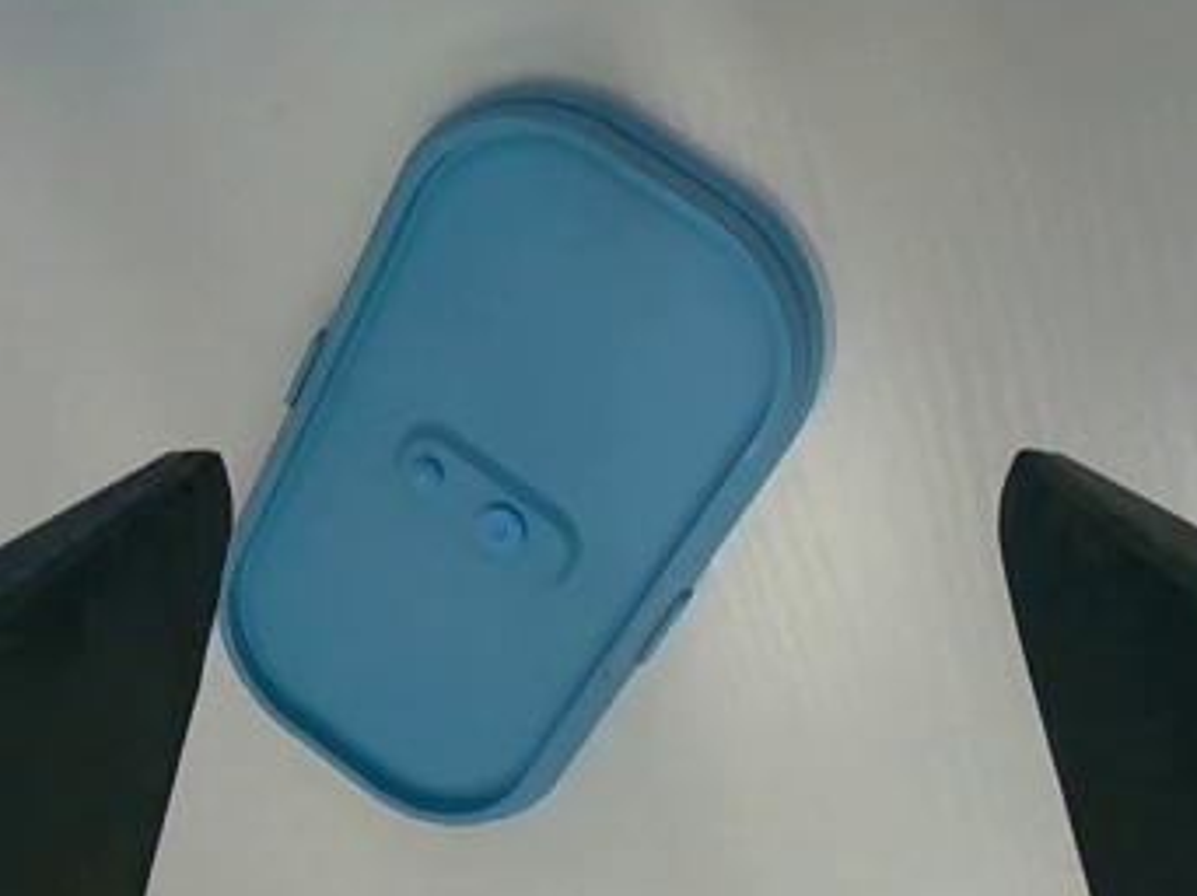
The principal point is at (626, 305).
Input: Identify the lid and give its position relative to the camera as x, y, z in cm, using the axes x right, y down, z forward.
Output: (-1.5, 1.7, 29.6)
